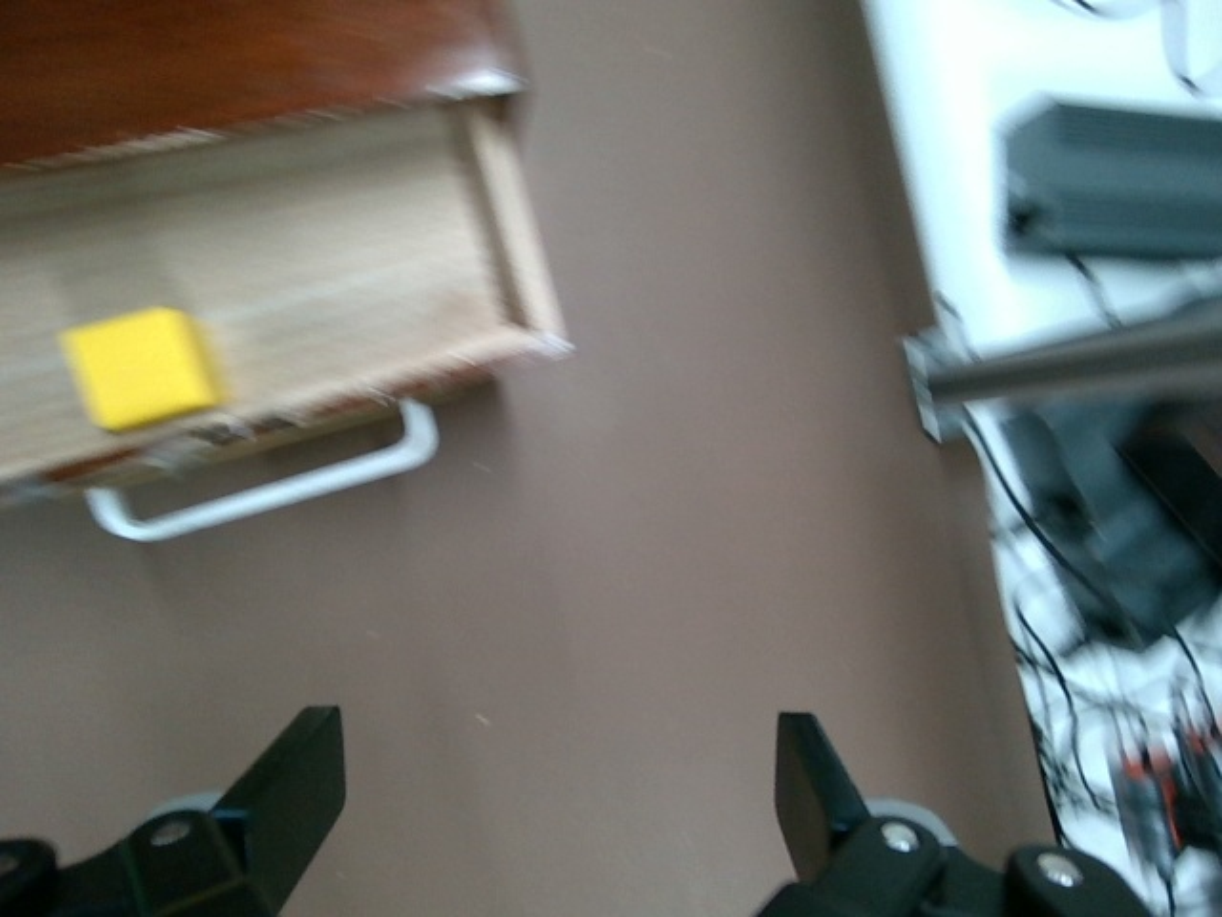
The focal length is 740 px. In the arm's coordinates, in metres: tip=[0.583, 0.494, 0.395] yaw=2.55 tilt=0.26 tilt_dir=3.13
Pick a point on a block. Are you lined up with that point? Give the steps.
Block: at (136, 365)
Spot straight below the gripper: (480, 555)
Error right in the image ≈ -0.170 m
Error up in the image ≈ 0.113 m
Image right, in the arm's axes = (cos(yaw), sin(yaw)) = (cos(2.55), sin(2.55)) = (-0.830, 0.558)
Image up, in the arm's axes = (-sin(yaw), cos(yaw)) = (-0.558, -0.830)
Move = error right × image right + error up × image up = -0.170 × (-0.830, 0.558) + 0.113 × (-0.558, -0.830) = (0.078, -0.189) m
Target = tip + move = (0.583, 0.494) + (0.078, -0.189) = (0.661, 0.305) m
Distance to move = √(0.078² + (-0.189)²) = 0.204 m
Lined up (within 0.02 m)? 0.204 ≥ 0.02, so no
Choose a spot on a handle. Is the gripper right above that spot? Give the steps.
Handle: at (268, 493)
Spot straight below the gripper: (480, 555)
Error right in the image ≈ -0.121 m
Error up in the image ≈ 0.050 m
Image right, in the arm's axes = (cos(yaw), sin(yaw)) = (cos(2.55), sin(2.55)) = (-0.830, 0.558)
Image up, in the arm's axes = (-sin(yaw), cos(yaw)) = (-0.558, -0.830)
Move = error right × image right + error up × image up = -0.121 × (-0.830, 0.558) + 0.050 × (-0.558, -0.830) = (0.073, -0.109) m
Target = tip + move = (0.583, 0.494) + (0.073, -0.109) = (0.656, 0.385) m
Distance to move = √(0.073² + (-0.109)²) = 0.131 m
Lined up (within 0.02 m)? 0.131 ≥ 0.02, so no
